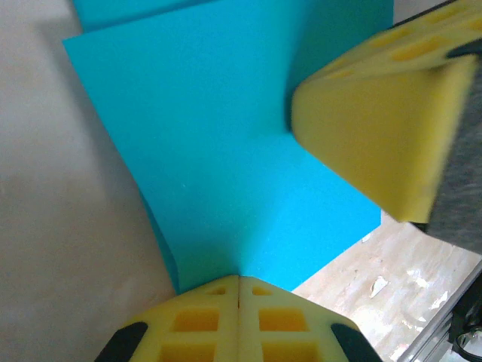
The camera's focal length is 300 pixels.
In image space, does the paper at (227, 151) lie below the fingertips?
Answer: no
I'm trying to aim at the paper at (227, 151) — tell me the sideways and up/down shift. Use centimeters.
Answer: left 0.3, up 4.6
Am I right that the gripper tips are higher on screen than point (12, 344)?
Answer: yes
